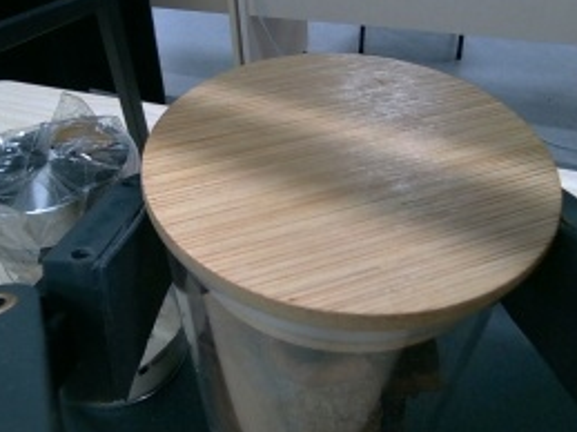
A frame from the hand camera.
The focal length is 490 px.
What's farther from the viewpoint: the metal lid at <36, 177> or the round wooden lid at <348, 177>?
the metal lid
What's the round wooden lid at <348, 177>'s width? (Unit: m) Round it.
0.06 m
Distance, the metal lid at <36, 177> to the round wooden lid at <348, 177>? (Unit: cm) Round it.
12 cm
